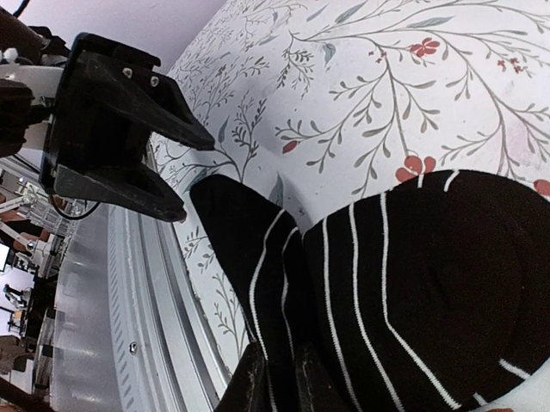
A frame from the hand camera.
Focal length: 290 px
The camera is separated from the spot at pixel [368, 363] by 7.9 cm.
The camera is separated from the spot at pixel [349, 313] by 9.2 cm.
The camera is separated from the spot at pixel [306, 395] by 6.1 cm.
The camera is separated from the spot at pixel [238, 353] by 12.5 cm.
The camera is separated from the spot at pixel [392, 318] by 8.2 cm.
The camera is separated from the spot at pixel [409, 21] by 13.3 cm.
